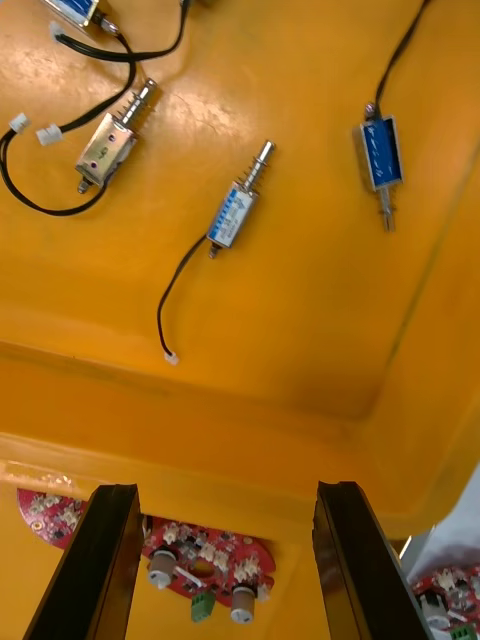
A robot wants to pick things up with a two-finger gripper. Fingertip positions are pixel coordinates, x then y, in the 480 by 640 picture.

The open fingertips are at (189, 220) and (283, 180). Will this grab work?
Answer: Yes

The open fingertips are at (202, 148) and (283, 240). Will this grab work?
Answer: Yes

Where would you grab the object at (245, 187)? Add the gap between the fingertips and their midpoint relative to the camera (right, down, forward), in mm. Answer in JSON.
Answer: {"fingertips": [[207, 182], [270, 217]], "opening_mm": 36, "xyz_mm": [4, -55, 194]}

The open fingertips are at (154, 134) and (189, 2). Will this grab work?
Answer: No

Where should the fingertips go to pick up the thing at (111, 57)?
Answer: [[32, 53], [196, 63]]

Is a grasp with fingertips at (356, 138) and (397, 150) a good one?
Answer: No

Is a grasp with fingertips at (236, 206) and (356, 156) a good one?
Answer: No

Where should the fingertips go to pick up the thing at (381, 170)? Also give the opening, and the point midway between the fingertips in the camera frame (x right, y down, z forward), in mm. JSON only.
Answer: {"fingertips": [[340, 183], [417, 160]], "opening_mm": 38, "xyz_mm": [72, -68, 189]}

